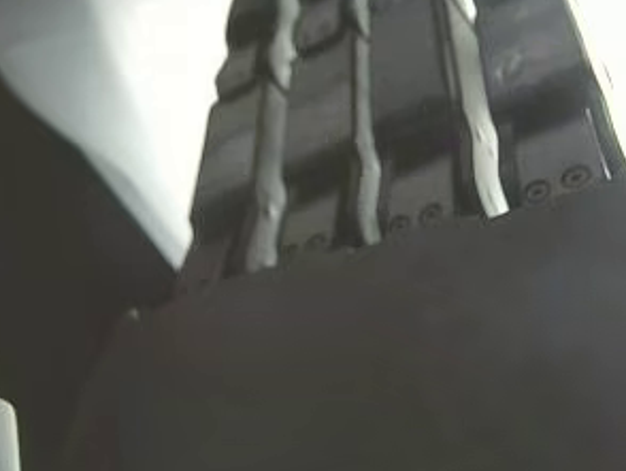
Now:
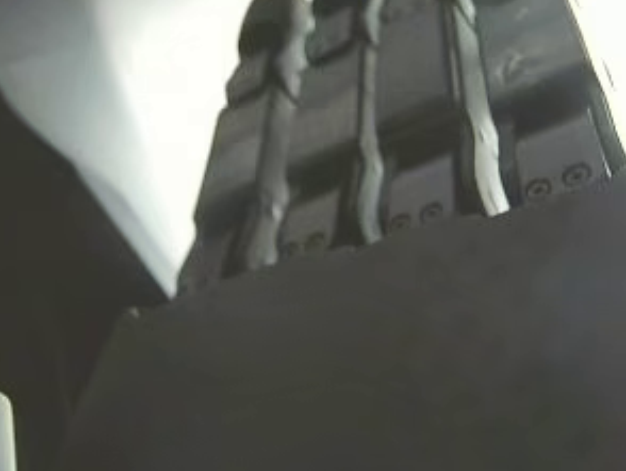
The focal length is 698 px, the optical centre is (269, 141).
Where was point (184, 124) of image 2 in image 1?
[182, 103]
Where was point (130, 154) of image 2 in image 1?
[131, 135]
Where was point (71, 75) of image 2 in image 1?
[68, 58]
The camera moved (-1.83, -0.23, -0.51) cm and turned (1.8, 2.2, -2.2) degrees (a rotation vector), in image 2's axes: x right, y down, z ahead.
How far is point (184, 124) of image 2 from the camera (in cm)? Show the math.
In image 1: (182, 103)
Lens distortion: small
Corrected for the turn = (182, 103) rotated by (-1.8, -2.2, 2.2) degrees = (156, 121)
Parallax in x = 156 - 184 = -28 px
Pixels from centre = 156 - 269 = -113 px
Depth = (focal length * move right - pixels from centre * move ahead) / parallax = (698 * (-1.83) - (-113) * (-0.51)) / (-28) = (-1277.34 - 57.63) / (-28) = -1334.97 / (-28) = 47.7 cm
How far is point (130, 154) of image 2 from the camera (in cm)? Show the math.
In image 1: (131, 135)
Lens distortion: small
Corrected for the turn = (131, 135) rotated by (-1.8, -2.2, 2.2) degrees = (103, 151)
Parallax in x = 103 - 130 = -27 px
Pixels from centre = 103 - 269 = -166 px
Depth = (focal length * move right - pixels from centre * move ahead) / parallax = (698 * (-1.83) - (-166) * (-0.51)) / (-27) = (-1277.34 - 84.66) / (-27) = -1362 / (-27) = 50.4 cm
